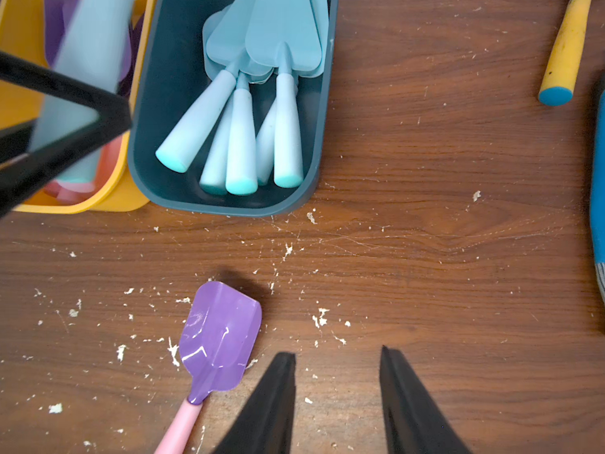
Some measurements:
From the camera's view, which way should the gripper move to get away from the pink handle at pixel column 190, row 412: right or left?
right
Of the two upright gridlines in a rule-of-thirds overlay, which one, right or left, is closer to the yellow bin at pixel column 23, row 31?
left
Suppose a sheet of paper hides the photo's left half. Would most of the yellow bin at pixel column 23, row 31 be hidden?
yes
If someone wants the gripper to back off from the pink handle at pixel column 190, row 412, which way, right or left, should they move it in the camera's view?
right
